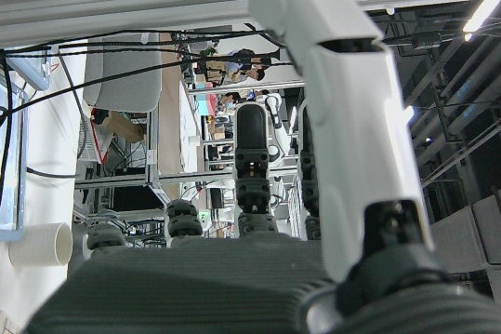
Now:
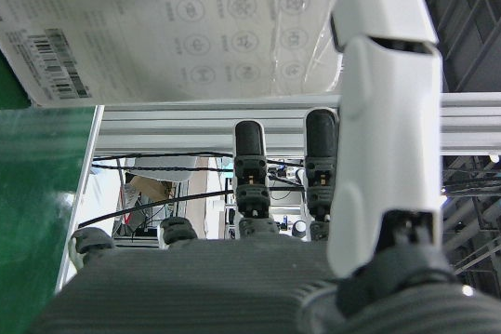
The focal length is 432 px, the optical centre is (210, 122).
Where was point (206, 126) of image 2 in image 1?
[121, 5]
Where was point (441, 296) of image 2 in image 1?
on the gripper
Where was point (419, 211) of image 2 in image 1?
on the gripper
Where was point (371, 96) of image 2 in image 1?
moved
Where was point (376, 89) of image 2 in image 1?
moved
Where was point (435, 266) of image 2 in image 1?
on the gripper
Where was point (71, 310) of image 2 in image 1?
on the gripper
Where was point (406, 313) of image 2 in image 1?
on the gripper
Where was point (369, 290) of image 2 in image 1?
on the gripper
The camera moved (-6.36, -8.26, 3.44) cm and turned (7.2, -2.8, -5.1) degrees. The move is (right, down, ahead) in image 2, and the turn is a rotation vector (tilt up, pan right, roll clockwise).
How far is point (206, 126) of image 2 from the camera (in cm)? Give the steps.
Match in image 1: (121, 5)
Lens distortion: small
With the camera's turn undone = (121, 5) rotated by (-7.2, 2.8, 5.1) degrees = (153, 56)
Shift in y = 56 - 126 = -70 px
Pixels from centre = 56 - 122 = -66 px
Depth = (focal length * move down - pixels from centre * move ahead) / shift = (432 * (-8.26) - (-66) * 3.44) / (-70) = (-3568.32 - (-227.04)) / (-70) = -3341.28 / (-70) = 47.7 cm
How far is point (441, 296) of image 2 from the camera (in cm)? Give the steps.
Match in image 1: it moves with the camera, so can't triangulate
Estimated depth ≈ 7.8 cm
